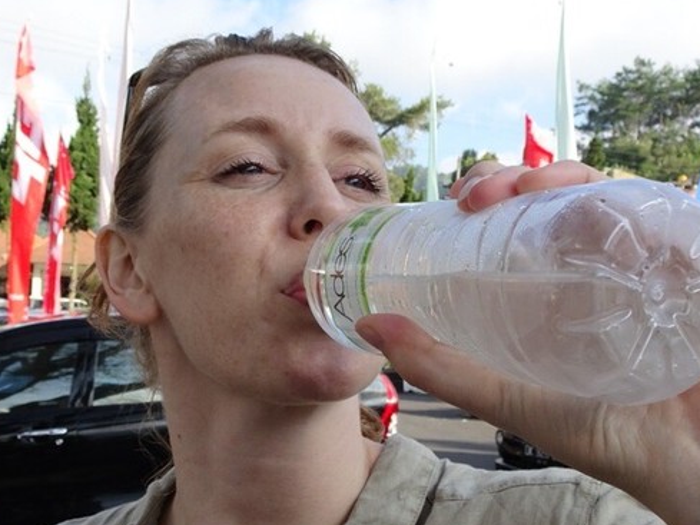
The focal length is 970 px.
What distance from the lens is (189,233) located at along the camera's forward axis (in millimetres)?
1453

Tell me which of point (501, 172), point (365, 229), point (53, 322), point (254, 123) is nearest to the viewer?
point (501, 172)

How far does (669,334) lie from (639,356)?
0.12ft

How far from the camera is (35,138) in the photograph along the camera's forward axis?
1488cm

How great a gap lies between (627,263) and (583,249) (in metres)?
0.05

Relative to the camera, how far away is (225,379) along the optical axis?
1405 millimetres

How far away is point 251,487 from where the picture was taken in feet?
5.02

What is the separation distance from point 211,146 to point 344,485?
57 centimetres

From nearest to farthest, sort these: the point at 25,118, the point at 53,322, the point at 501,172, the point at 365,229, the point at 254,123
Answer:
the point at 501,172 → the point at 365,229 → the point at 254,123 → the point at 53,322 → the point at 25,118

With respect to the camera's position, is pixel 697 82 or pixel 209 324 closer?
pixel 209 324

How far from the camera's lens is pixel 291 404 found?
142cm

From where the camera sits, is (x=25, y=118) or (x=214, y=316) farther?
(x=25, y=118)

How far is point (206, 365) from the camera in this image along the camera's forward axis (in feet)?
4.71

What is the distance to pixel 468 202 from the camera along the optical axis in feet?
3.39

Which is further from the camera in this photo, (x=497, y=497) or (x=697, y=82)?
(x=697, y=82)

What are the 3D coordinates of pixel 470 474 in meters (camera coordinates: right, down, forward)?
(0.18, 0.32, 1.46)

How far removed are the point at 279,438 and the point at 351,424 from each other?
5.1 inches

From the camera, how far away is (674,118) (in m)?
59.9

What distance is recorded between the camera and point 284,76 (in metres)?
1.60

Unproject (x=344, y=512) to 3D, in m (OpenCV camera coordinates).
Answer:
(-0.01, 0.39, 1.50)

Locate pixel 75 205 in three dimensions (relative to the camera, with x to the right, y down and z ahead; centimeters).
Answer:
(-1094, -227, 3858)

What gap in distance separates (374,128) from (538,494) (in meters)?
0.68

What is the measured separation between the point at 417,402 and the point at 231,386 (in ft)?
53.8
